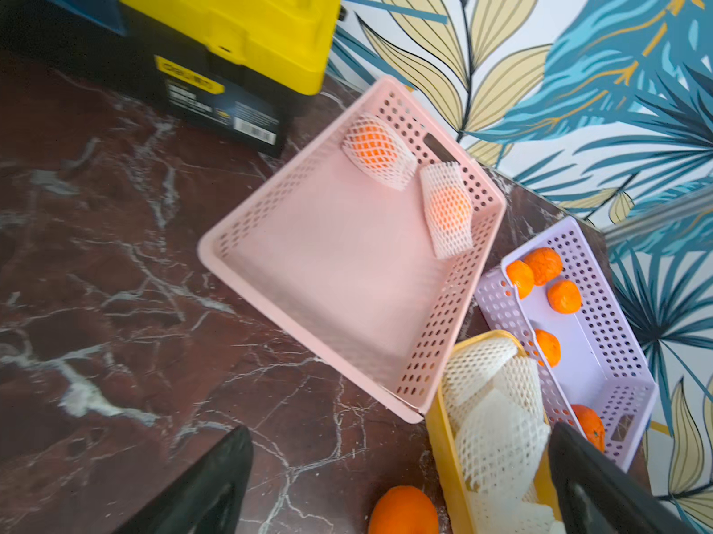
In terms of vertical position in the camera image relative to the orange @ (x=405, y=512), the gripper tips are further up.
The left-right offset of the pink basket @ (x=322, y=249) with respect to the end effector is 4 inches to the left.
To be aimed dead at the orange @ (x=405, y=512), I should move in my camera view down.
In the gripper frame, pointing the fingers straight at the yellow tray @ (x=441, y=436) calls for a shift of 2 inches to the right and 9 inches down.
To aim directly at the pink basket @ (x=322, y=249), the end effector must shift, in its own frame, down.
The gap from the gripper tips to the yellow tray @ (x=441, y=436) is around 11 inches.
